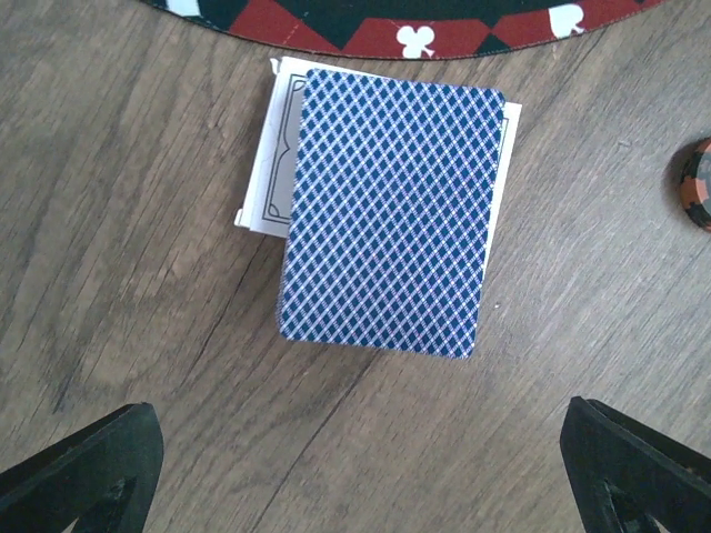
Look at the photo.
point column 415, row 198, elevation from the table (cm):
3.9
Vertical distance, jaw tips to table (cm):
8.5
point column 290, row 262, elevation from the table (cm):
4.2
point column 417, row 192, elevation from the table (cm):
3.9
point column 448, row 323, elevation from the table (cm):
4.0
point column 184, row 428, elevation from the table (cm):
0.0
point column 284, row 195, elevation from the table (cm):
2.0
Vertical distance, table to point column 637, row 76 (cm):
0.0
